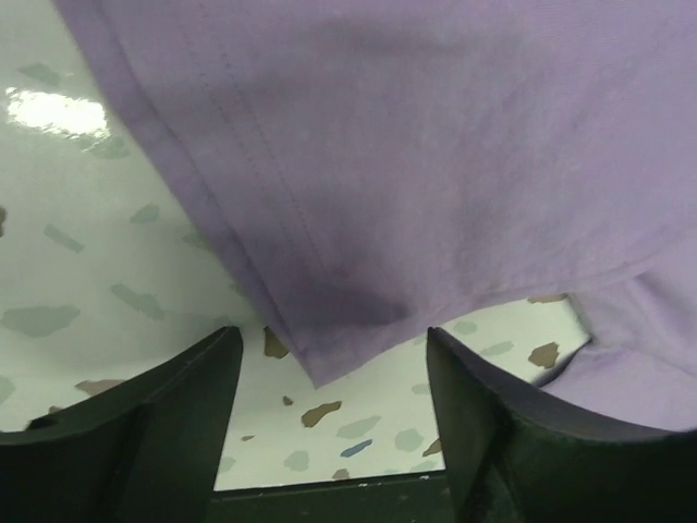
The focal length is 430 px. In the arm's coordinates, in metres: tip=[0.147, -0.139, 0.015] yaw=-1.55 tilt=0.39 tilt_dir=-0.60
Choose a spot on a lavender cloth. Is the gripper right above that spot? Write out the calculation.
Lavender cloth: pixel (395, 168)
Spot straight below the gripper: (327, 319)
Gap right in the picture: about 0.022 m
Gap up in the picture: about 0.056 m
Picture right, in the arm's axes = (cos(yaw), sin(yaw)) = (cos(-1.55), sin(-1.55)) = (0.021, -1.000)
Picture up, in the arm's axes = (-sin(yaw), cos(yaw)) = (1.000, 0.021)
Move = gap right * picture right + gap up * picture up = 0.022 * (0.021, -1.000) + 0.056 * (1.000, 0.021) = (0.056, -0.021) m
Target = tip + move = (0.147, -0.139) + (0.056, -0.021) = (0.203, -0.160) m
Length of the move = sqrt(0.056^2 + (-0.021)^2) = 0.060 m
Lined up (within 0.02 m)? 0.060 >= 0.02, so no
